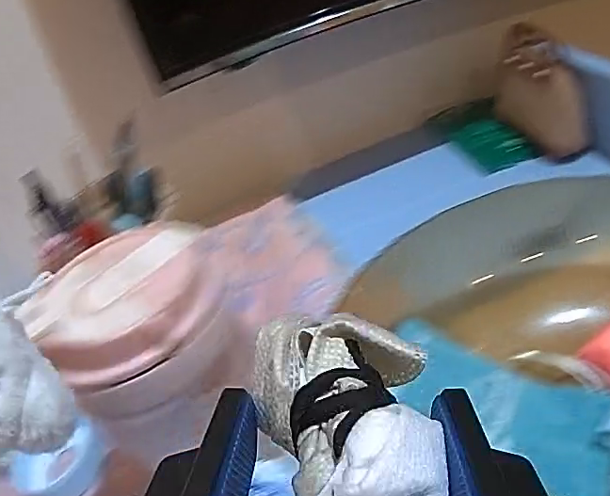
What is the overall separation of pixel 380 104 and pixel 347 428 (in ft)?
1.693

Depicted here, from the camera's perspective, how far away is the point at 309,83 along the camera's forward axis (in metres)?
0.554

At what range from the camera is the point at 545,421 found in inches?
9.80

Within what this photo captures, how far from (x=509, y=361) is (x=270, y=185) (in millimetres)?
348

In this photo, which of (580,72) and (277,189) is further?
(277,189)

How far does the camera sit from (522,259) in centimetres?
36.1

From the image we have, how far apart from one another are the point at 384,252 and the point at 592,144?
0.936 ft

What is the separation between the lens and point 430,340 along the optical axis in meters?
0.304

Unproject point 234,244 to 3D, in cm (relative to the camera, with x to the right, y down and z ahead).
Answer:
(-6.0, -0.3, 50.0)

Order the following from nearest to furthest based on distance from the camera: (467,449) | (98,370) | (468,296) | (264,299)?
1. (467,449)
2. (98,370)
3. (468,296)
4. (264,299)

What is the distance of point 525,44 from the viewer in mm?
468

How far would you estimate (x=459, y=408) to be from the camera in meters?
0.107

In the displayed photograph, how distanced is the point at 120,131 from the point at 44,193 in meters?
0.218

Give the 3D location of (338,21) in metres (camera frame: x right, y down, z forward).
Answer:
(0.024, -0.174, 0.423)

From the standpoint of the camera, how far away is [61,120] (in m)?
0.506

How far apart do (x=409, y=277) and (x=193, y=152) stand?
1.012 feet

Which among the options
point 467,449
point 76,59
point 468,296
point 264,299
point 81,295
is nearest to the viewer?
point 467,449

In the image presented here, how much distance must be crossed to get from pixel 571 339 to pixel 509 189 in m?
0.097

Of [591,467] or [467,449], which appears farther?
[591,467]

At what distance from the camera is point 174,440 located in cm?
23.5

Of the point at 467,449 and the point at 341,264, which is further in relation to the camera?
the point at 341,264

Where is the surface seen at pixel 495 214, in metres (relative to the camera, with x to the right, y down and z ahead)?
(0.115, -0.021, 0.339)

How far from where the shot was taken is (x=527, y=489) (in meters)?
0.084
